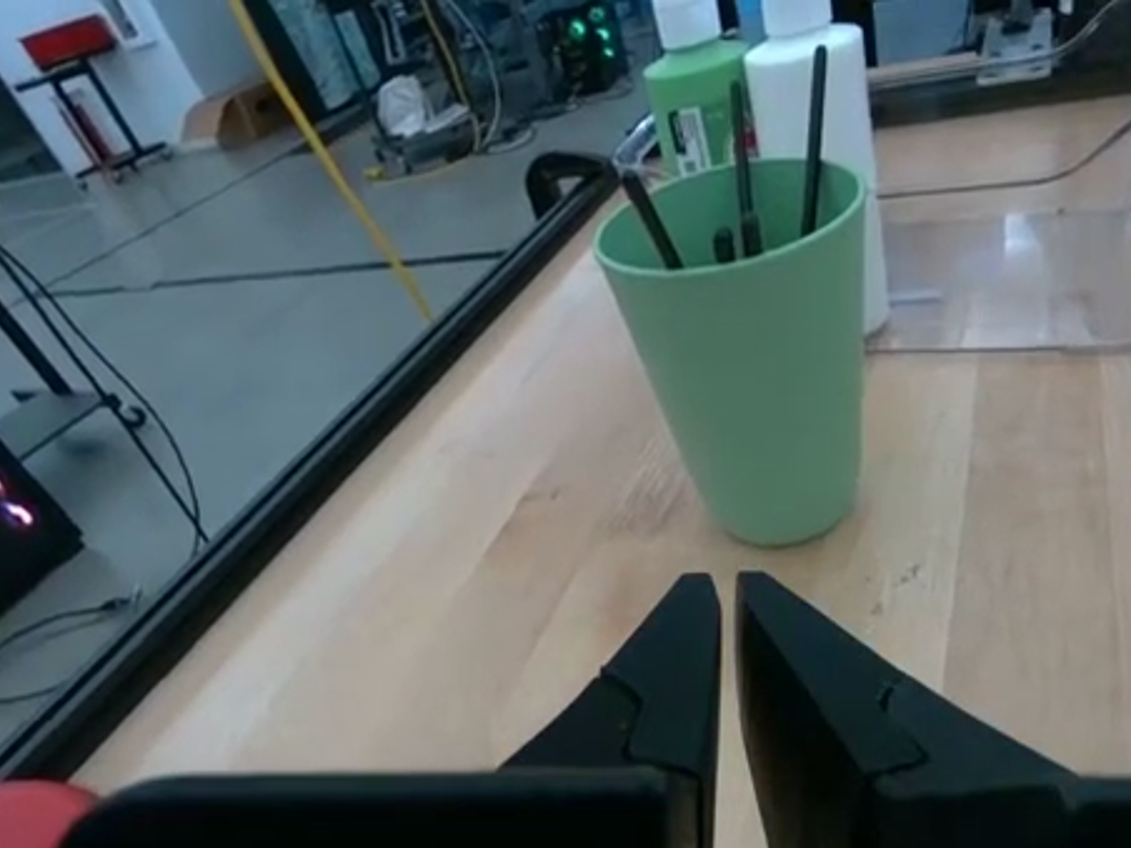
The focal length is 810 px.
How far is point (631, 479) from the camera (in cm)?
36.2
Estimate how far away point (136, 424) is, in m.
2.642
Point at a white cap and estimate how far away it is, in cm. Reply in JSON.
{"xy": [689, 36], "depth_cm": 33.4}
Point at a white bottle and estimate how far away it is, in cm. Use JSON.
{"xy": [849, 133], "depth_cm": 33.0}
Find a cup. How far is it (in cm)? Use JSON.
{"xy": [744, 326], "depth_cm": 23.8}
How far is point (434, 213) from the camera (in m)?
3.677
